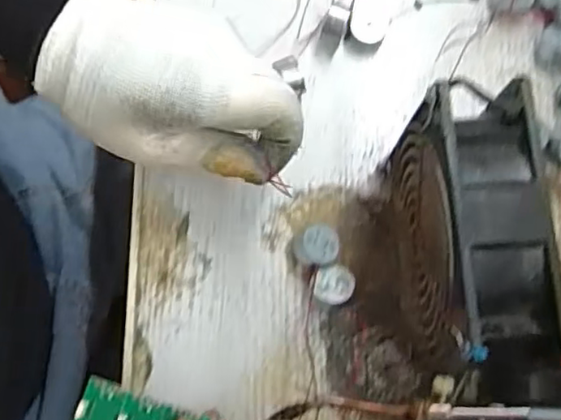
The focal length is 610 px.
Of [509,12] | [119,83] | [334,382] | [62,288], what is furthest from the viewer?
[62,288]

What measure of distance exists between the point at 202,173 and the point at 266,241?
0.236 ft

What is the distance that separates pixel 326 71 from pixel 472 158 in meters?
0.155

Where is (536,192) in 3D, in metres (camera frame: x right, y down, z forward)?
(0.105, -0.007, 0.247)

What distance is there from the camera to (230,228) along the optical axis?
1.175ft

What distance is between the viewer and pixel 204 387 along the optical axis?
0.340 meters

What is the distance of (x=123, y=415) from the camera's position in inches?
11.53

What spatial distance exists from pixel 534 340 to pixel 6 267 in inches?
14.31

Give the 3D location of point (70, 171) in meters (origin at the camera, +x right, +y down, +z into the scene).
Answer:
(-0.172, -0.032, 0.498)

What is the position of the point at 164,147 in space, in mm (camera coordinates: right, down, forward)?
(-55, -30, 290)

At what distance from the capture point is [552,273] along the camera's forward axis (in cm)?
24.2

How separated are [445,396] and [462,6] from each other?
0.265m

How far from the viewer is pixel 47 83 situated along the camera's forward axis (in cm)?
28.8

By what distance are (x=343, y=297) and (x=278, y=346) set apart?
0.048 m

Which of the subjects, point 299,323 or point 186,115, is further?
point 299,323

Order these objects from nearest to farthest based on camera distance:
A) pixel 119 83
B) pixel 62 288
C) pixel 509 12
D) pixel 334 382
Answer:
pixel 119 83, pixel 334 382, pixel 509 12, pixel 62 288

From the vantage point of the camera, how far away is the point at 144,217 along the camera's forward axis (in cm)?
35.6

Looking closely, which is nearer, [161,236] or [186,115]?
[186,115]

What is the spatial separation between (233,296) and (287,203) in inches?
2.49

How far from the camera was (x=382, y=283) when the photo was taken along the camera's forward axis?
0.351m

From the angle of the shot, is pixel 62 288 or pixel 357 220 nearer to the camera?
pixel 357 220

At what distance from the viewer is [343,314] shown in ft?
1.155

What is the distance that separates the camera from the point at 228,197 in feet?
1.181
